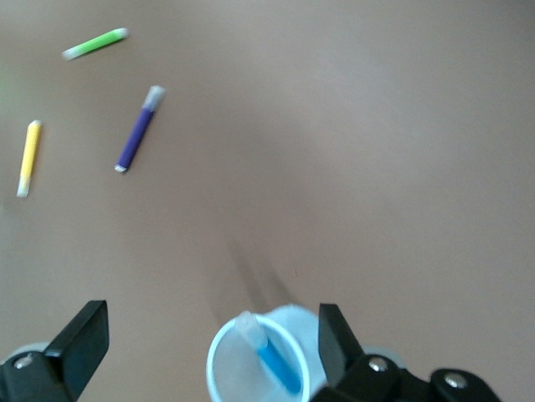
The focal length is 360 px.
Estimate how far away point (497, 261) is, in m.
0.299
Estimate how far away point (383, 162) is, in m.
0.356
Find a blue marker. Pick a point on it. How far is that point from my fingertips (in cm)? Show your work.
Where the fingertips would meet: at (216, 311), depth: about 16.4 cm
Blue marker: at (155, 96), depth: about 51.1 cm
Forward = object depth - fingertip depth = 51.1 - 16.4 = 34.7 cm
Right of the fingertips: about -11.1 cm
Down from the fingertips: about -18.0 cm
Total distance = sqrt(forward^2 + right^2 + down^2) = sqrt(34.7^2 + (-11.1)^2 + (-18.0)^2) = 40.6 cm
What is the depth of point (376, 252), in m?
0.344
